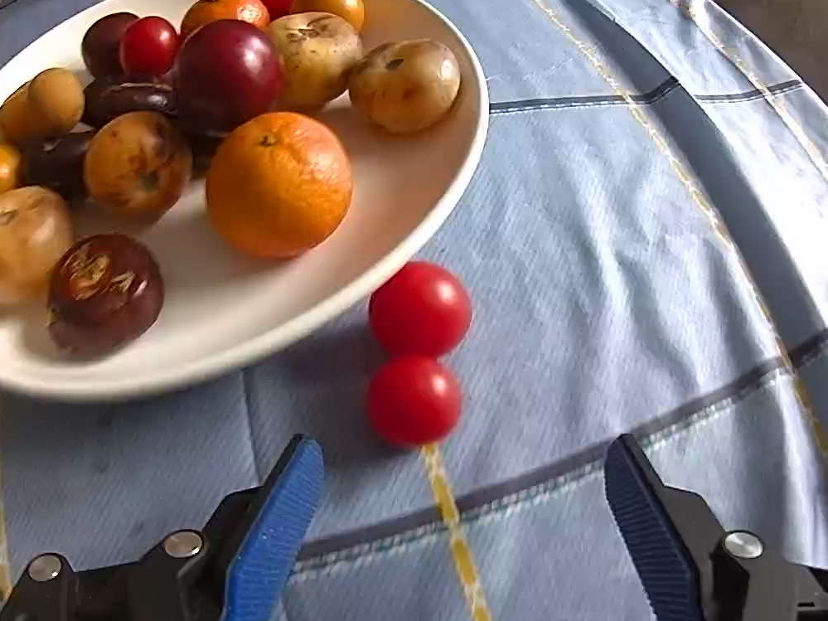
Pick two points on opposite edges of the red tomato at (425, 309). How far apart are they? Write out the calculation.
Real span ~ 2.9 cm
Edges: (385, 346), (458, 280)
Span in pixels = sqrt((458 - 385)**2 + (346 - 280)**2) = 98 px
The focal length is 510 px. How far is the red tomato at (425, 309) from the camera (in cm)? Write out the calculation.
Depth = focal length * real span / span in pixels = 510 * 2.9 / 98 = 15.1 cm
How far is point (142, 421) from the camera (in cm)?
13.7
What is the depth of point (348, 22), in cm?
20.4
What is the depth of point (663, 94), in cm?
25.4
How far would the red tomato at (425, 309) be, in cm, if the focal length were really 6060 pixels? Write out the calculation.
Depth = focal length * real span / span in pixels = 6060 * 2.9 / 98 = 179.3 cm
